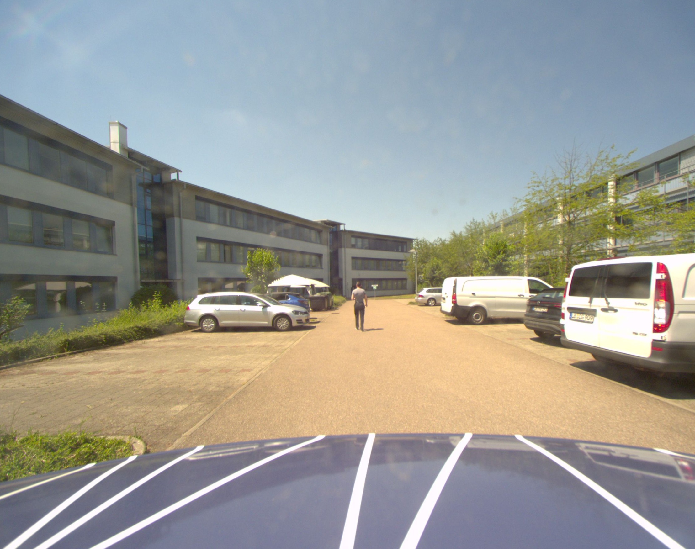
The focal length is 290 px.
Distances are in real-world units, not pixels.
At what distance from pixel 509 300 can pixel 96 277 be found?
20646mm

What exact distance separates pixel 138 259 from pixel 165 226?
3.98 metres

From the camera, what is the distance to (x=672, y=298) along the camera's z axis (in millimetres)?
3072

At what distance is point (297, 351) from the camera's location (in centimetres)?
778

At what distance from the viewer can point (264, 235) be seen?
97.2ft

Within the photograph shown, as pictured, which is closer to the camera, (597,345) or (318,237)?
(597,345)

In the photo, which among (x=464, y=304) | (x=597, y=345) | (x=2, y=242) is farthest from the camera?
(x=2, y=242)

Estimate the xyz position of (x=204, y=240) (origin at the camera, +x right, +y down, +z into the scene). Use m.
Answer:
(-11.24, -2.67, 24.08)

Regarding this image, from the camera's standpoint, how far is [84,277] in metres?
16.1

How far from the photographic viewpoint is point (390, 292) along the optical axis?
4714 centimetres

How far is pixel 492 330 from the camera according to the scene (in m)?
9.71

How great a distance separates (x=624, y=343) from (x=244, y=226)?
28.0 metres

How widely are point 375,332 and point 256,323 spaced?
436 centimetres

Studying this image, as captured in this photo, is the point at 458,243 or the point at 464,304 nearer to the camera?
the point at 464,304

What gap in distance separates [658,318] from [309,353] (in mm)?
6646

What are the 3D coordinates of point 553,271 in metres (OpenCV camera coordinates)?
(14.71, -0.22, 19.13)

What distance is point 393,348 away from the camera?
7.59 m

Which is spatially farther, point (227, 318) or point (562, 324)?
point (227, 318)

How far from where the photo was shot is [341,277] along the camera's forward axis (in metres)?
42.1

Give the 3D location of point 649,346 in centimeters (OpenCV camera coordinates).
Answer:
(379, 90, 321)

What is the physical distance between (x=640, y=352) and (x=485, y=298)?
7.20 meters

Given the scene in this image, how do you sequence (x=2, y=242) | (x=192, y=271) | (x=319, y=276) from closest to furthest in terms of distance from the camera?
(x=2, y=242)
(x=192, y=271)
(x=319, y=276)

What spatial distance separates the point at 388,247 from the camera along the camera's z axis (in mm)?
47235
